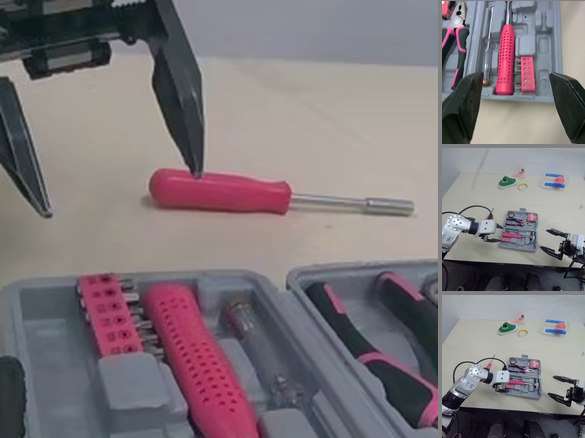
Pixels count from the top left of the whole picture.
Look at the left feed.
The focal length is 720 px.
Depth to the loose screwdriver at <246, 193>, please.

44.0 cm.

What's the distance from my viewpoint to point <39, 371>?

26.3 cm.

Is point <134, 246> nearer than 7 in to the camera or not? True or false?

False.

